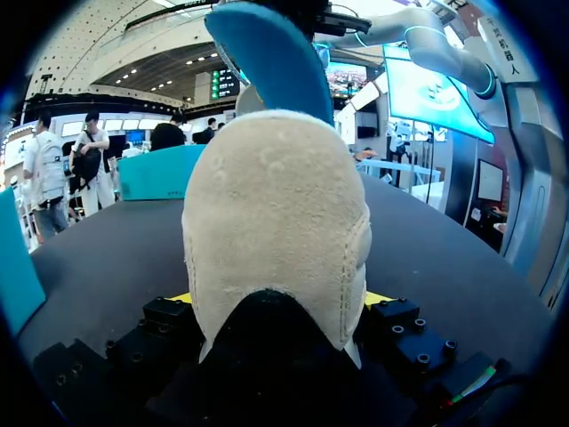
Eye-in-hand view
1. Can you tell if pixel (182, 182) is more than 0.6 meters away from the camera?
No.
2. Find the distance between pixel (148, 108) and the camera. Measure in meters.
4.78 meters.
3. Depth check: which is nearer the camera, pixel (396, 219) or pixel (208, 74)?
Pixel (396, 219).
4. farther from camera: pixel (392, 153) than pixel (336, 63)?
No.
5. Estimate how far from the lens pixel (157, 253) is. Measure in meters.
0.20 meters.
